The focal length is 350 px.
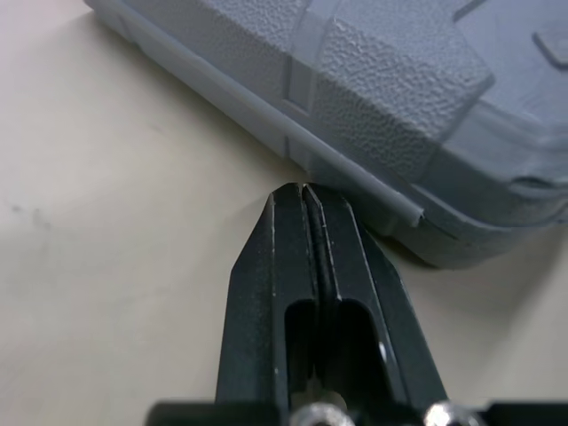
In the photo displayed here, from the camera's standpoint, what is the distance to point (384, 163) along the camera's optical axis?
66 mm

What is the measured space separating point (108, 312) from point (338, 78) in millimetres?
77

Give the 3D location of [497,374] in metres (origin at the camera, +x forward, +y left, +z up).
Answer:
(0.076, -0.047, -0.036)

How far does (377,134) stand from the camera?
64mm

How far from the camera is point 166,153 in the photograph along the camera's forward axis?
0.112 metres

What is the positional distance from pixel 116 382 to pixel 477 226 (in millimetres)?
83

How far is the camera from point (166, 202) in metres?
0.102

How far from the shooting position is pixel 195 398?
76 mm

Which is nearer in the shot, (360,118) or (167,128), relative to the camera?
(360,118)

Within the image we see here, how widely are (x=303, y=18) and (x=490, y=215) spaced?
51 mm

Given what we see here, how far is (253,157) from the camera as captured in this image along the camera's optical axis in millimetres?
111

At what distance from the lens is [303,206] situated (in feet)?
0.242

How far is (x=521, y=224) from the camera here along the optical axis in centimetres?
6.1

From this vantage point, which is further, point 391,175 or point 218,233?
point 218,233

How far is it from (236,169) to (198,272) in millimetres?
35

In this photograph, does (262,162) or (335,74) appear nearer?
(335,74)

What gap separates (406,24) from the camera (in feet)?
0.225

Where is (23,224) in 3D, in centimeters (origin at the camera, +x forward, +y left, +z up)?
(10.0, 7.6, -0.4)

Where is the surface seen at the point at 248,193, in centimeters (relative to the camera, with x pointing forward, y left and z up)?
(10.3, 1.1, 0.5)

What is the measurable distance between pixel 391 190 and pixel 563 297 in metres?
0.058
